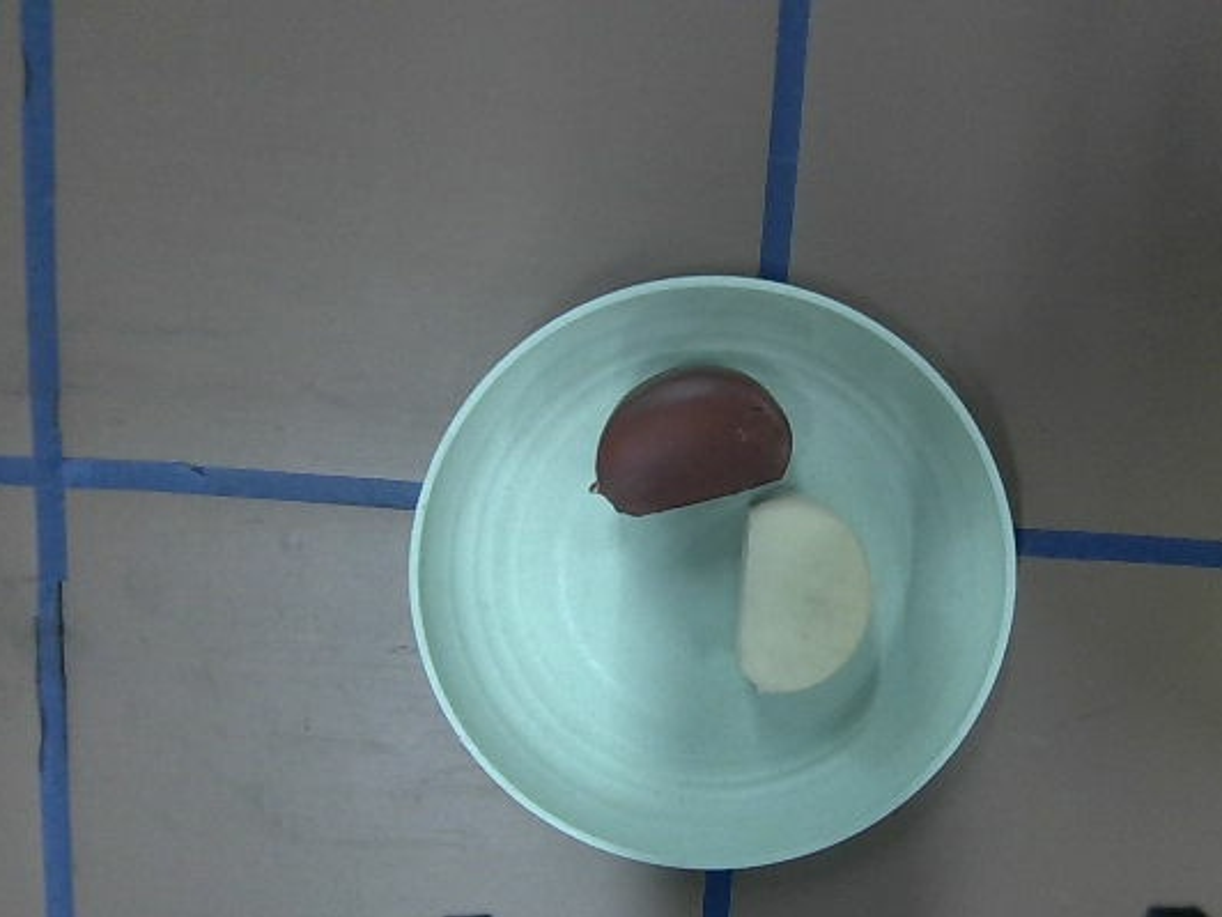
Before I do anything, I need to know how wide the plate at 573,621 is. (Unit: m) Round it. About 0.20 m, judging by the image.
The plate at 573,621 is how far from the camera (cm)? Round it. The camera is 37 cm from the plate at 573,621.
